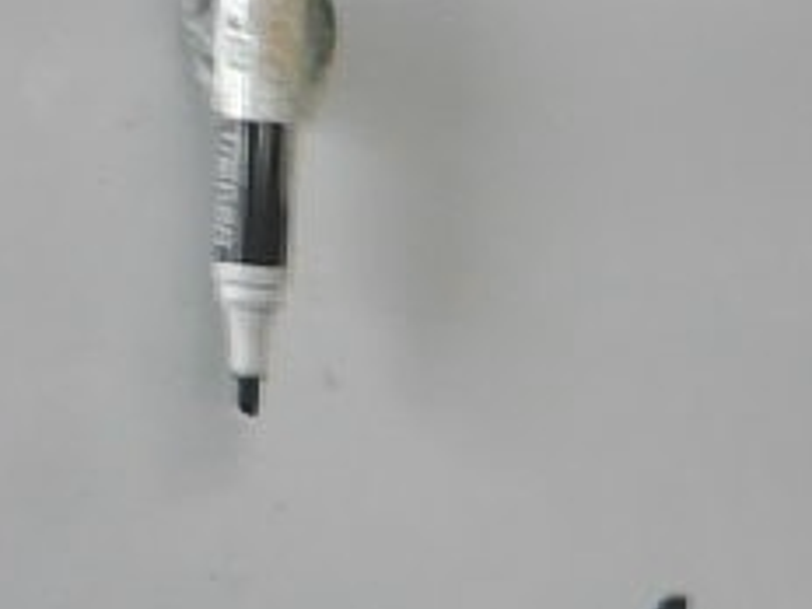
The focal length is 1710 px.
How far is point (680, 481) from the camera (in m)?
0.400
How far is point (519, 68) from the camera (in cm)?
37.3
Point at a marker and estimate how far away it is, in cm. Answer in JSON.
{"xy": [267, 26], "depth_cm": 33.6}
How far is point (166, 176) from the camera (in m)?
0.359
